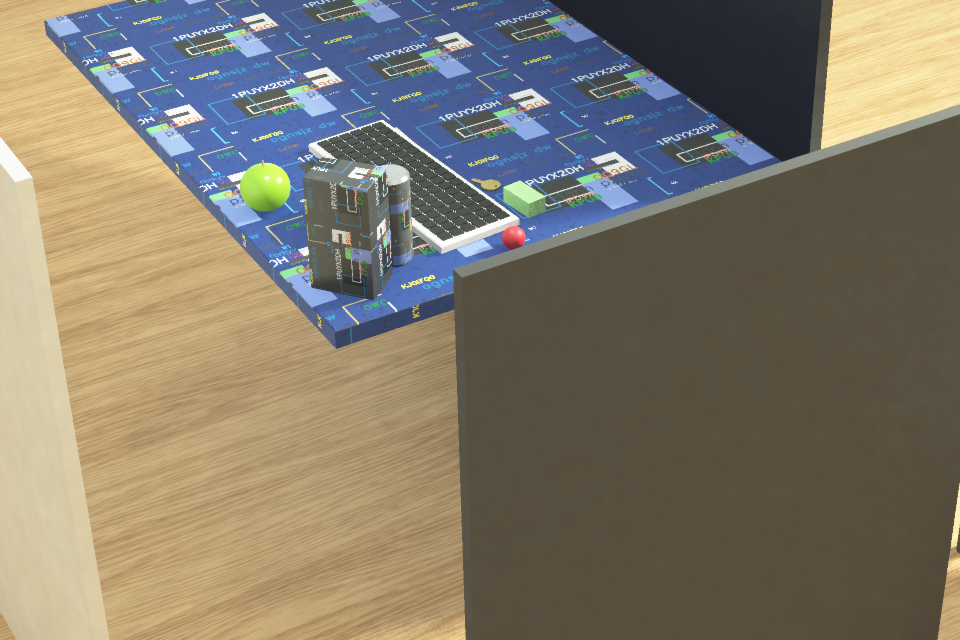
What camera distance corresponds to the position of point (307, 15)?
3.39 metres

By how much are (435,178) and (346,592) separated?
76.1 centimetres

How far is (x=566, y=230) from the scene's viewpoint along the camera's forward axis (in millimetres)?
2799

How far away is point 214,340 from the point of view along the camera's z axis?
3877 mm

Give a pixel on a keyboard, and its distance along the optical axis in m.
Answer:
(433, 186), 2.873 m

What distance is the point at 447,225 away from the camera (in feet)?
9.13

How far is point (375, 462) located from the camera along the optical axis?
355.0 centimetres

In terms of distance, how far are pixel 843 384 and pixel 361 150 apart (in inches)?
31.96

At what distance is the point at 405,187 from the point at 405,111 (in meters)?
0.46

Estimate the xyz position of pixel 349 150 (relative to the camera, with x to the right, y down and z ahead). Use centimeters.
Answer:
(-19.2, -24.9, 296.6)

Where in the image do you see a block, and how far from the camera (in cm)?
(524, 199), 282.5 cm

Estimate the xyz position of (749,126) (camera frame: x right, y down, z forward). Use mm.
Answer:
(400, -287, 2994)

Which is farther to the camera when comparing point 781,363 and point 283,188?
point 283,188

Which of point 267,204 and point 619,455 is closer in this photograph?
point 619,455

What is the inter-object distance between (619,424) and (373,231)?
1.428 ft

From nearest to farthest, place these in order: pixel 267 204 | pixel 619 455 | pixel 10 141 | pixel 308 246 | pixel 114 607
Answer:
pixel 619 455 → pixel 308 246 → pixel 267 204 → pixel 114 607 → pixel 10 141

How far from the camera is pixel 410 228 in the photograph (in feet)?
8.89

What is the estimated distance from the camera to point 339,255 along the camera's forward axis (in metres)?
2.64

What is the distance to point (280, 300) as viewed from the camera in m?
3.99
